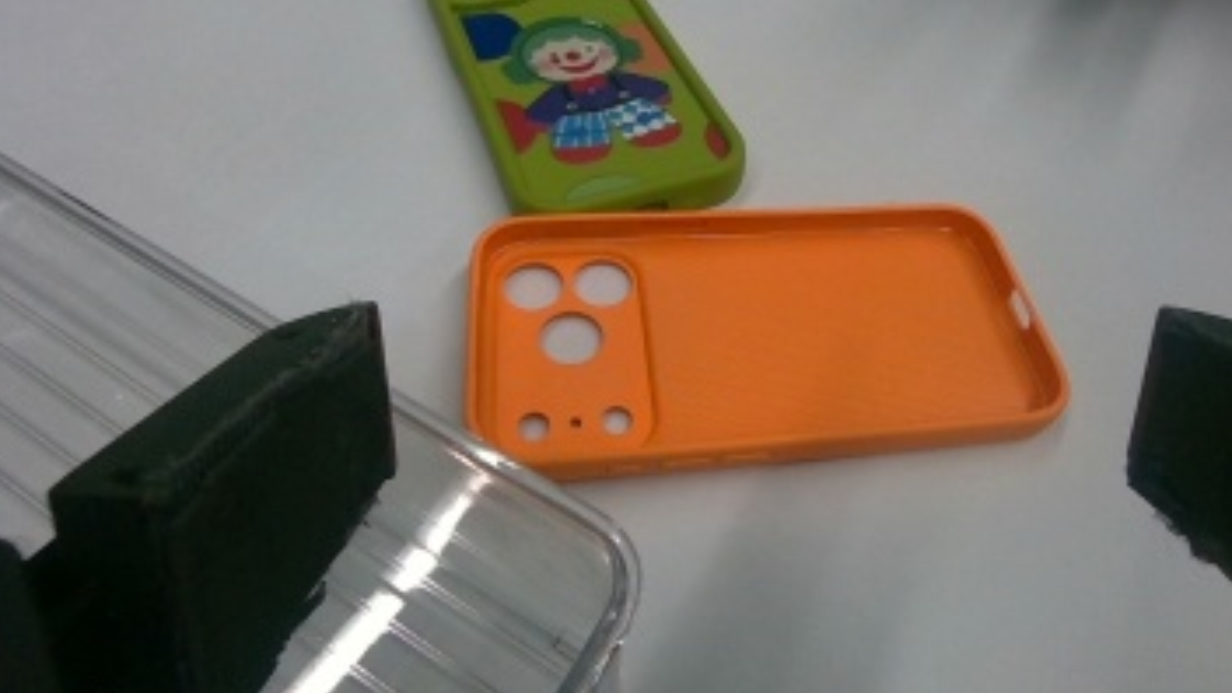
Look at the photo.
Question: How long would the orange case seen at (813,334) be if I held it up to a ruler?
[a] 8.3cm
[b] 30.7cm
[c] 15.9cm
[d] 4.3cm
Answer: [c]

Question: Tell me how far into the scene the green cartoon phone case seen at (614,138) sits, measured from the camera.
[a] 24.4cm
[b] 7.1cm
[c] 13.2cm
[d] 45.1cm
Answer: [a]

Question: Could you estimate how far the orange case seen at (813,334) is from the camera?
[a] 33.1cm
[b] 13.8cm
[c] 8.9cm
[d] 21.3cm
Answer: [d]

